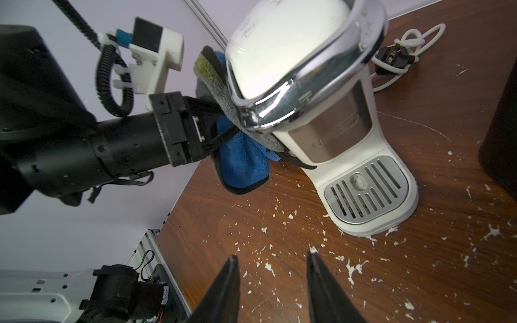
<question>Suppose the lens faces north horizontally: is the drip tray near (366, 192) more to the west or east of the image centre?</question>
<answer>East</answer>
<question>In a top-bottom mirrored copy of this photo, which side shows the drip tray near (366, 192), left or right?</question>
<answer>Right</answer>
